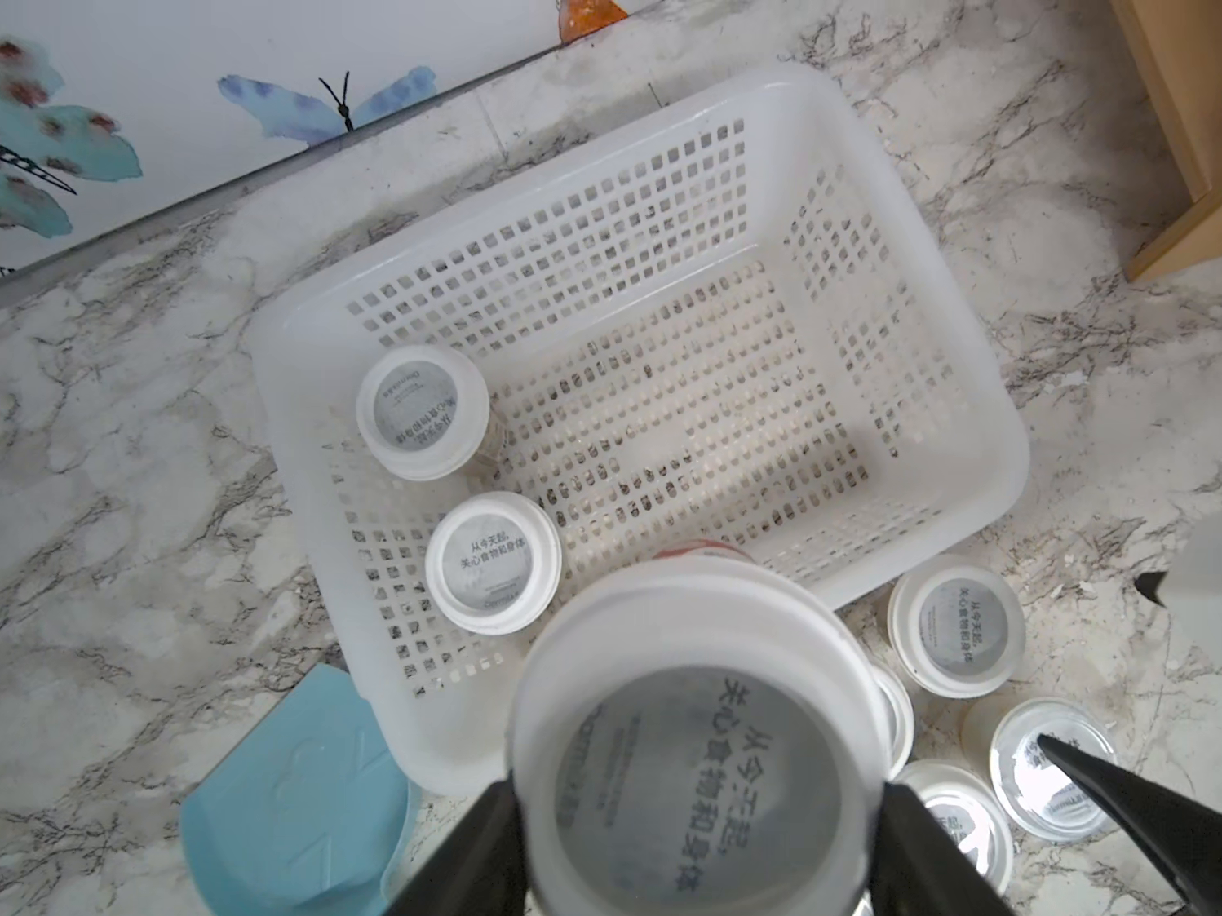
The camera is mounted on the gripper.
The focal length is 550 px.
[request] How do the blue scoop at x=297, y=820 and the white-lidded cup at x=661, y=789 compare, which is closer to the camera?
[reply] white-lidded cup
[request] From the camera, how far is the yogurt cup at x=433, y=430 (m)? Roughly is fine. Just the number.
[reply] 0.30
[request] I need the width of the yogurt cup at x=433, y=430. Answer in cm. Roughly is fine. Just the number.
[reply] 7
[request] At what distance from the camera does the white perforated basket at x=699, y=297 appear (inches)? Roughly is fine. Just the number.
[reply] 16
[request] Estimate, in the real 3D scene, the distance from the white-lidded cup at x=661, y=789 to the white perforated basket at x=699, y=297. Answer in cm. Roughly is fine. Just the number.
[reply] 36
